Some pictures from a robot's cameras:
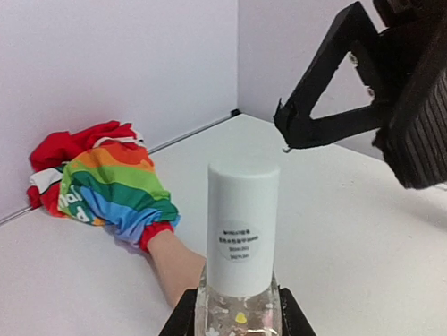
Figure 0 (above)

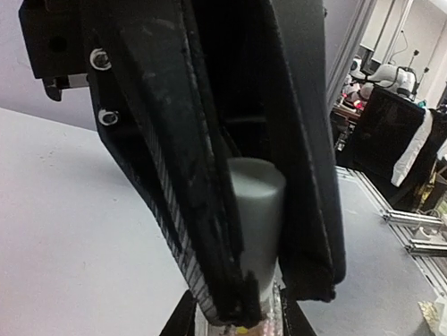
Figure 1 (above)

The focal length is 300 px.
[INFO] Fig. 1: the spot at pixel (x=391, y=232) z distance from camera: 68.1 cm
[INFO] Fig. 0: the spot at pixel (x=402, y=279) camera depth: 37.1 cm
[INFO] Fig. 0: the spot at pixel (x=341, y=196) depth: 55.3 cm
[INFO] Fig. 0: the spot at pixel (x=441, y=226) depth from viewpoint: 45.0 cm
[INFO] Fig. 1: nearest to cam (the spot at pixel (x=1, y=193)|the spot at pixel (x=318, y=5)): the spot at pixel (x=318, y=5)
